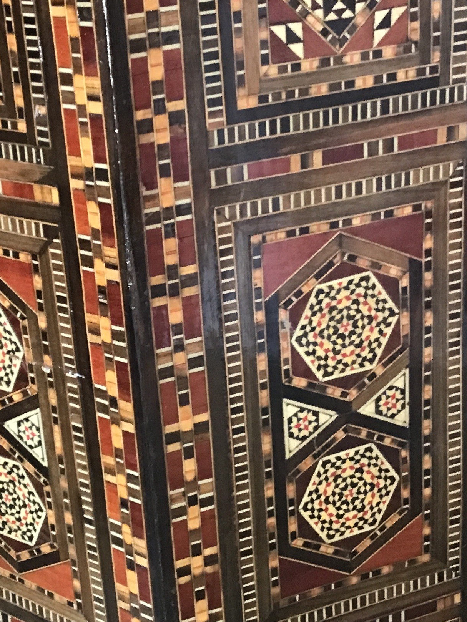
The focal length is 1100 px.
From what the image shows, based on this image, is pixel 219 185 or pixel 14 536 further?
pixel 14 536

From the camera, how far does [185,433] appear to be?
0.93 metres

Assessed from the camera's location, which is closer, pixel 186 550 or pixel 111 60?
pixel 111 60

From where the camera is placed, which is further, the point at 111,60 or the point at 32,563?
the point at 32,563

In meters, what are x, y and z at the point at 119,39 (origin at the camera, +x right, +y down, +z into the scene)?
(-0.08, -0.20, 0.80)

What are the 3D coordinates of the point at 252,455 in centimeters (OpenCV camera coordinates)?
(2, 13, 98)

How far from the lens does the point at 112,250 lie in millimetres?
868

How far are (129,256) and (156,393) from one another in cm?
12

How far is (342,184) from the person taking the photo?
926mm

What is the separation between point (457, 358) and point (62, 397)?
14.5 inches

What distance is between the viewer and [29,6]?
2.76ft

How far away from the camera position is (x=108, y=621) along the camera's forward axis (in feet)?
3.35

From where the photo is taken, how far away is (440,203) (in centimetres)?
98

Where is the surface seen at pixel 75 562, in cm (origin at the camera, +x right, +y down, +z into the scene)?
(-15, 24, 104)

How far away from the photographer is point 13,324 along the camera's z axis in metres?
0.99

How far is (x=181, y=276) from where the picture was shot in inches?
34.9

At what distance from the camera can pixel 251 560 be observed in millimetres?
1006

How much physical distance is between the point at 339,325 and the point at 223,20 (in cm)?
29

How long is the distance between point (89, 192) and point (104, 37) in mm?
125

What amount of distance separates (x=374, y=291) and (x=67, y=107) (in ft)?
1.06

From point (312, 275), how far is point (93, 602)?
1.23 ft
